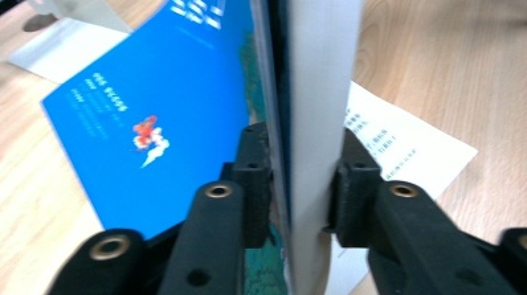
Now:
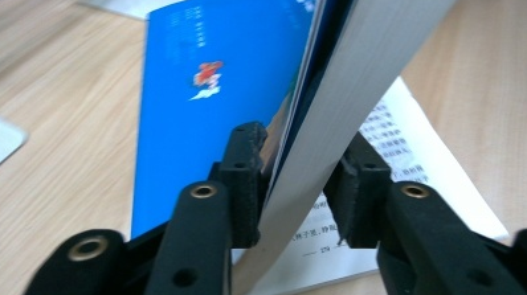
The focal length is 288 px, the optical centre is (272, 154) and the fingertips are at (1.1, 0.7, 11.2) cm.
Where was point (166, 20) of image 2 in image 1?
[68, 99]
